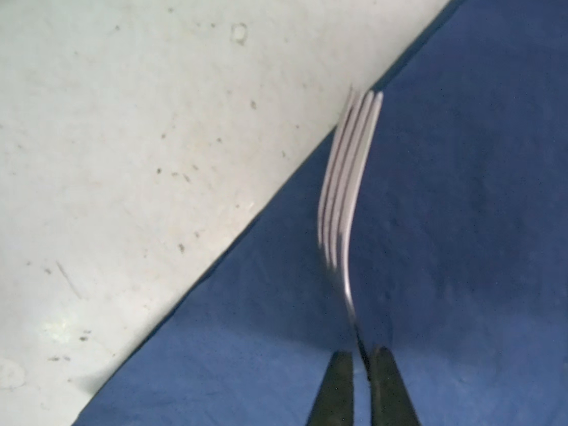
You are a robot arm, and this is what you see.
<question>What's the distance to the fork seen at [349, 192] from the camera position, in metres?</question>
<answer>0.090</answer>
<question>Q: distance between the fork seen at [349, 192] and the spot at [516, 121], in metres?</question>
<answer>0.046</answer>
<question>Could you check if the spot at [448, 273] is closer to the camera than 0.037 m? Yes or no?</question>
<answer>No</answer>
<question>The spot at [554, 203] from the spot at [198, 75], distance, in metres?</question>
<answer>0.098</answer>
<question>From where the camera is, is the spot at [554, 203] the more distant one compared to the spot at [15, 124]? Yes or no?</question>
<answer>No</answer>
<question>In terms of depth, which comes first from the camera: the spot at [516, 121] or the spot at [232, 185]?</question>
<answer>spot at [516, 121]</answer>
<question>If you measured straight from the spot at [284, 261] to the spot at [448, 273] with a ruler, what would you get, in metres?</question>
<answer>0.047</answer>
